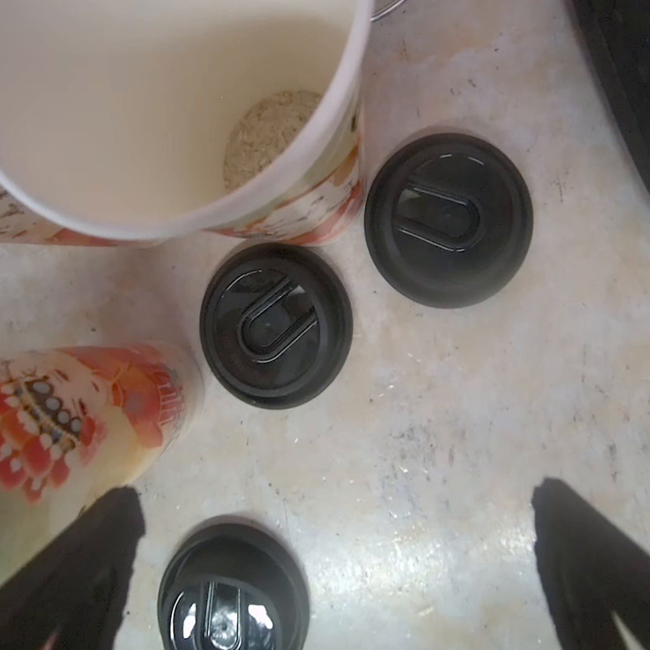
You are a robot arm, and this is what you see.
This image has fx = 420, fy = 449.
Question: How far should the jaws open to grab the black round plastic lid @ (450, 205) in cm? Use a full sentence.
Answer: The breadth of the black round plastic lid @ (450, 205) is about 8.7 centimeters.

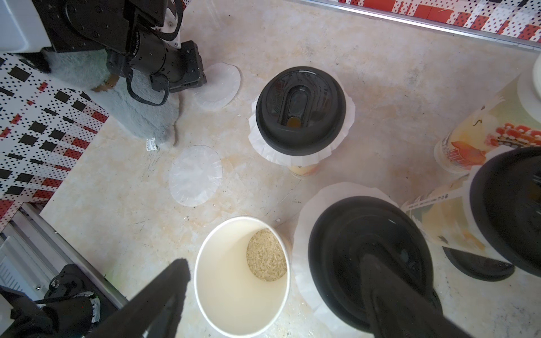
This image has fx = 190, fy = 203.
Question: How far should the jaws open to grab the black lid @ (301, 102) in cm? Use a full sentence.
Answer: The breadth of the black lid @ (301, 102) is about 8.3 centimeters.

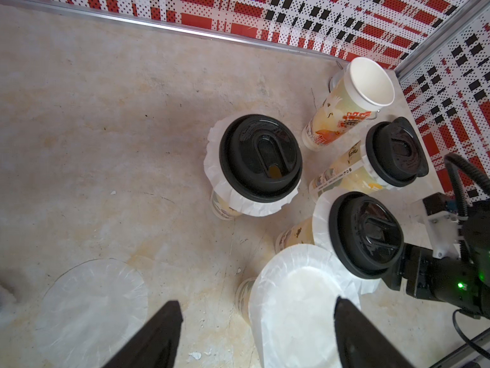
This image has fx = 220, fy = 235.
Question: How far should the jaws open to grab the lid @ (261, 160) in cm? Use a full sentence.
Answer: The breadth of the lid @ (261, 160) is about 8.1 centimeters.

